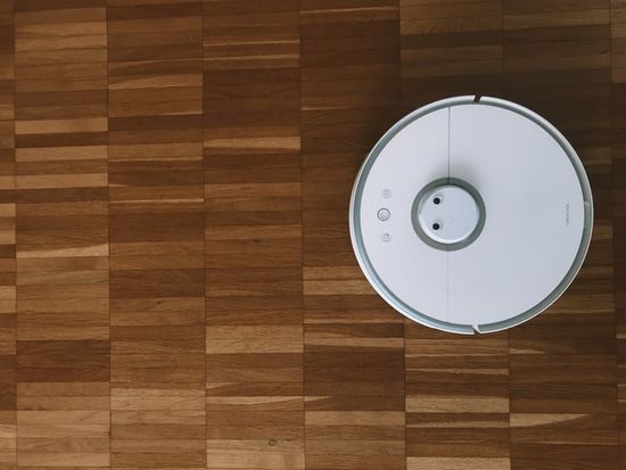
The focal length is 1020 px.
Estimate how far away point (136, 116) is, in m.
1.708
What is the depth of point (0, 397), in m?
1.736
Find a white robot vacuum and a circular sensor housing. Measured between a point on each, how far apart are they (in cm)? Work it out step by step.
White robot vacuum: at (470, 214), depth: about 146.2 cm
Circular sensor housing: at (449, 214), depth: about 145.9 cm
Difference in the image plane: about 3.1 cm
Depth difference = 146.2 - 145.9 = 0.3 cm
Straight-line distance = sqrt(difference in the image plane^2 + depth difference^2) = sqrt(3.1^2 + 0.3^2) = 3.1 cm
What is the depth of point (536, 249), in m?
1.470
